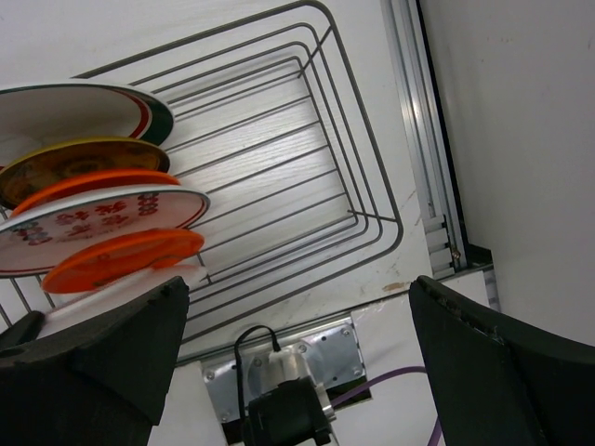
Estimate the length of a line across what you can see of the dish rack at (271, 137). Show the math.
Physical size ≈ 33.2 cm
Edge pixels: (199, 33), (303, 292)
Size in pixels = √((303 - 199)² + (292 - 33)²) = 279 px
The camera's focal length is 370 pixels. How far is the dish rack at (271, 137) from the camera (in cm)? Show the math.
Depth = focal length · physical size / size in pixels = 370 · 33.2 / 279 = 44.0 cm
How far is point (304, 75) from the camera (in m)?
0.434
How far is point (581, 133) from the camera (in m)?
0.310
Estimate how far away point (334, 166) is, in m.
0.455
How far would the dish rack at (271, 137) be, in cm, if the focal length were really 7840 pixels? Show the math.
Depth = focal length · physical size / size in pixels = 7840 · 33.2 / 279 = 932.9 cm
